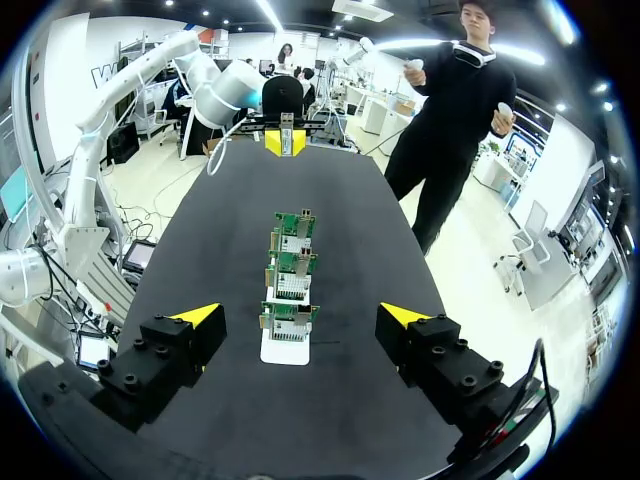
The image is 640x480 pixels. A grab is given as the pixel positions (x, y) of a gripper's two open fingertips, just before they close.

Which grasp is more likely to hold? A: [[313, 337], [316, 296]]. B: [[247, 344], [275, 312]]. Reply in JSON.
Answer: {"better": "A", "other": "finger_hits_object"}

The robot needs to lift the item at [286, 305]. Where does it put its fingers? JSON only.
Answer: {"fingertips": [[253, 304], [323, 324]]}

